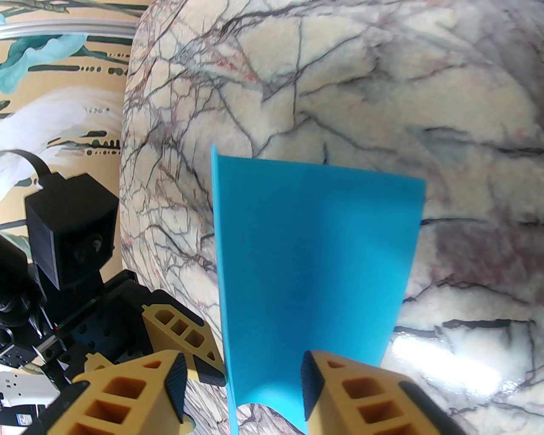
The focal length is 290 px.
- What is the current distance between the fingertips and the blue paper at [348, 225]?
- Close to 3 inches.
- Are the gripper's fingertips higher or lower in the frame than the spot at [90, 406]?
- In the frame, the gripper's fingertips appear higher than the spot at [90, 406].
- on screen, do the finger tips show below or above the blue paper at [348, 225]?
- The finger tips appear below the blue paper at [348, 225] in the frame.
